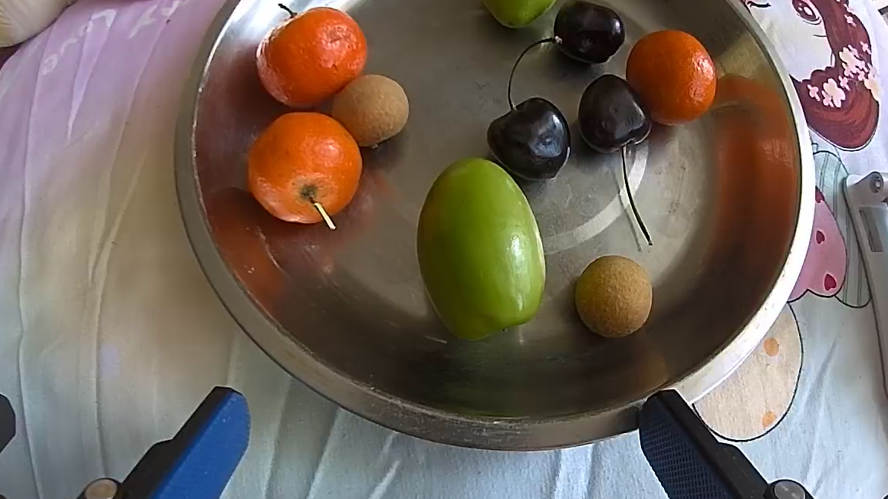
Q: Of the small tan ball-like fruit at (613, 288) and the steel bowl at (340, 309), which object has the smaller physical size?
A: small tan ball-like fruit
Q: Which horizontal direction in the frame leads the orange at (306, 160) to the small tan ball-like fruit at (613, 288)?
A: right
Q: Given that the small tan ball-like fruit at (613, 288) won't move, must the steel bowl at (340, 309) go left or right to reach it?
A: right
